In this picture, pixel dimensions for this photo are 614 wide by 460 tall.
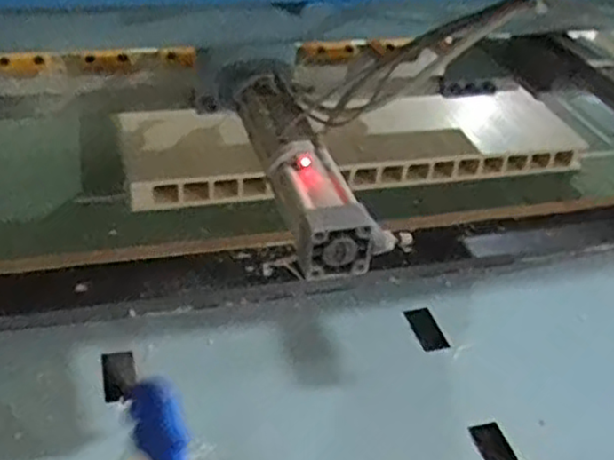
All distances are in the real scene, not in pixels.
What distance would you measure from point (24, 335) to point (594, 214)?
732mm

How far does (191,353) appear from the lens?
0.742 meters

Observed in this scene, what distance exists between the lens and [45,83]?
79.6 centimetres

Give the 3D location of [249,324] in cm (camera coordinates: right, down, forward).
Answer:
(-6.4, 10.4, 77.4)

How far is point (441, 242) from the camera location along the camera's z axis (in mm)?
886

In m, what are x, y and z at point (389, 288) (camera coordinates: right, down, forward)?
(0.097, 0.068, 0.826)

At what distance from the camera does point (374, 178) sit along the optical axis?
3.050ft

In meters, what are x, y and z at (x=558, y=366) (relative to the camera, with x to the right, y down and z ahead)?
(0.267, 0.145, 0.755)

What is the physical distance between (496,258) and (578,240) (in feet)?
0.386

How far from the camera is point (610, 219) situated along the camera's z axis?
0.954 metres

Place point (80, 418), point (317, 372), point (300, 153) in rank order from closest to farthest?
1. point (300, 153)
2. point (80, 418)
3. point (317, 372)

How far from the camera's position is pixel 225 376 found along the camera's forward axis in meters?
0.732

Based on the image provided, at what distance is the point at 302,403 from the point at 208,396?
0.096 m

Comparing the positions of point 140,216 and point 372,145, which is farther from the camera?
point 372,145

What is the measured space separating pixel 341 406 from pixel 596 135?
2.168 ft

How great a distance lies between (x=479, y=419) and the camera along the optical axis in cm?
69.1

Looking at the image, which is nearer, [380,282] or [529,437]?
[529,437]

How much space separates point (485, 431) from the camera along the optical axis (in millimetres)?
682

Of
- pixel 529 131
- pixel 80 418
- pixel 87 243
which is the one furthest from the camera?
pixel 529 131

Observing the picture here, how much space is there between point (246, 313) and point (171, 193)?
18.6cm

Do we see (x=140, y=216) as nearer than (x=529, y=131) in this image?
Yes

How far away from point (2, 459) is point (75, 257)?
0.257 meters

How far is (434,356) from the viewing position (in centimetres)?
74.7
